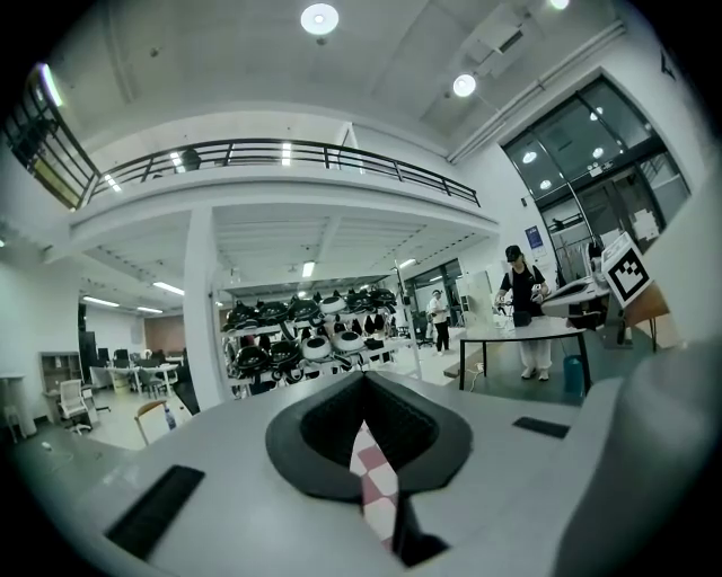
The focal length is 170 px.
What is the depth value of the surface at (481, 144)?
Depth: 319.4 cm.

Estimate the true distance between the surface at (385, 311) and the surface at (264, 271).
About 331.0 cm.

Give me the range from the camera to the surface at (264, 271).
Approximately 376.4 cm.

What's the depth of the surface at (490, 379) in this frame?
Estimated at 165.4 cm.

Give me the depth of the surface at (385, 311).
The depth is 182.0 cm.

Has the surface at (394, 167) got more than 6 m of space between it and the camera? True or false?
False

